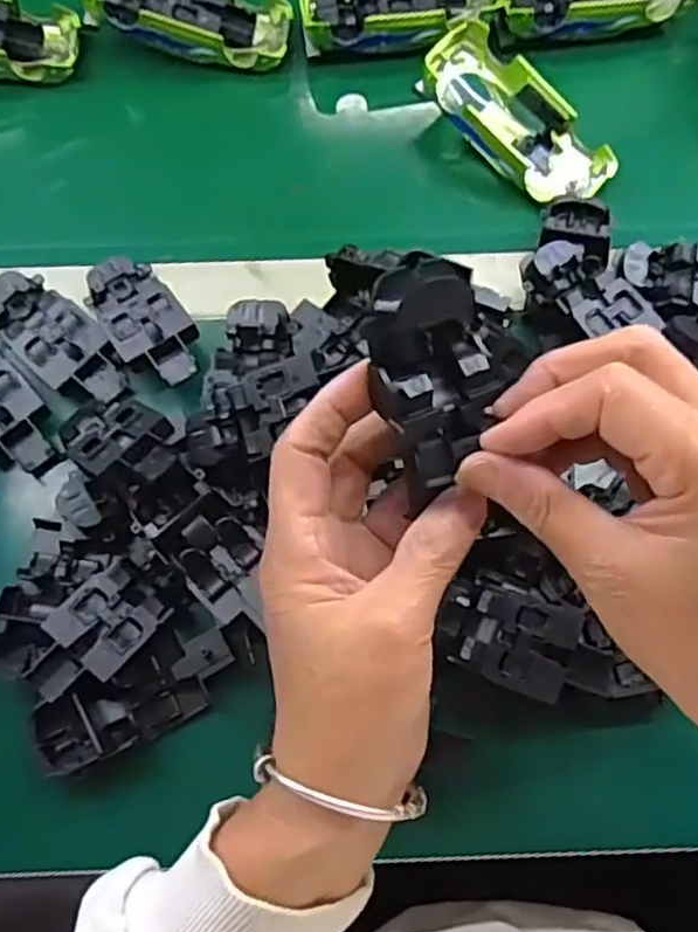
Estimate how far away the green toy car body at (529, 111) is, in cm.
47.6
